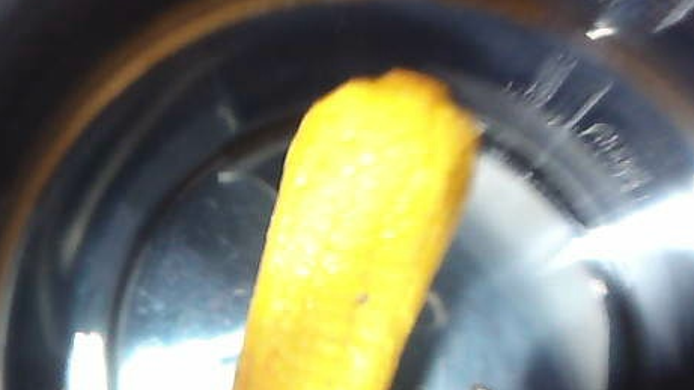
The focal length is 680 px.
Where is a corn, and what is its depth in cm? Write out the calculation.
Pixel: (343, 350)
Endpoints: (245, 338), (392, 382)
Size in the image = √((392 − 245)² + (382 − 338)²) = 153 px
True size ≈ 3.0 cm
Depth = focal length × true size ÷ size in the image = 680 × 3.0 ÷ 153 = 13.3 cm
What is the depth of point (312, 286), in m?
0.130
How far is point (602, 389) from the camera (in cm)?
16.7
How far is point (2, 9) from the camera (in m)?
0.136
